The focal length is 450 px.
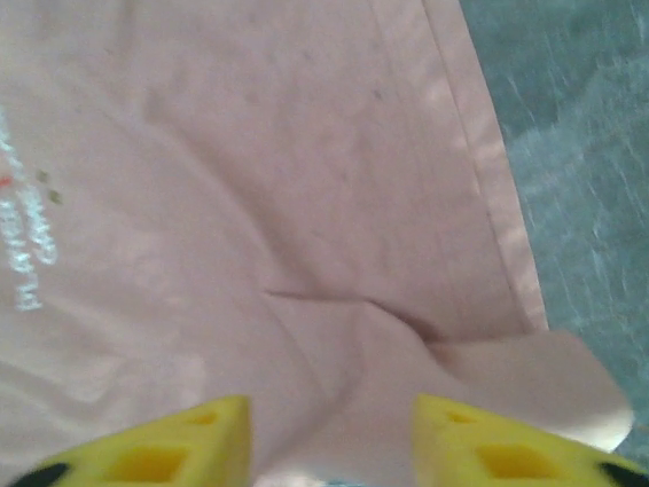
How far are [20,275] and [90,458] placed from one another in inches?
11.37

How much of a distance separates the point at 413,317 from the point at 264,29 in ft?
0.61

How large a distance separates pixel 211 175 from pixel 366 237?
0.10 m

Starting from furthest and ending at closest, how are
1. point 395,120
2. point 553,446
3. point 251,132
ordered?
point 251,132
point 395,120
point 553,446

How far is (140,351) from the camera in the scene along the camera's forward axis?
0.893 ft

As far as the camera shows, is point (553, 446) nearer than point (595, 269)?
Yes

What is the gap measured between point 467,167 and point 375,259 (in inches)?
2.63

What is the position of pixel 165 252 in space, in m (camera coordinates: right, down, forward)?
(-0.096, 0.006, 0.272)

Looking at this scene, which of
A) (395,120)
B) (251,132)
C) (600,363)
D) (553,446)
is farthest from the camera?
(251,132)

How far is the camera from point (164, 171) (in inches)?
10.87

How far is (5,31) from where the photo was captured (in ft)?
1.04

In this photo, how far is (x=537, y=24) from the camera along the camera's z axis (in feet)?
0.74

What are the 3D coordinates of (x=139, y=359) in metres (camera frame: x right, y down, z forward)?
(-0.112, 0.070, 0.272)

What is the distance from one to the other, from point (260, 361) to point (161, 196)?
0.385ft

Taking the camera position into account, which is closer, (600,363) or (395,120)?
(600,363)

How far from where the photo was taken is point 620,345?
20.5 cm

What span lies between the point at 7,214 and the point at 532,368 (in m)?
0.34

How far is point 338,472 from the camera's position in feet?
0.72

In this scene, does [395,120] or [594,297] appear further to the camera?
[395,120]

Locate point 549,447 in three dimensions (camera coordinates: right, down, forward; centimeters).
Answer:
(3.5, 3.1, 6.7)

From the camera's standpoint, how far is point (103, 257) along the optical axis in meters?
0.28

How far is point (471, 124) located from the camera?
229 mm

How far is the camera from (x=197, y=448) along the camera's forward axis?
0.07 metres
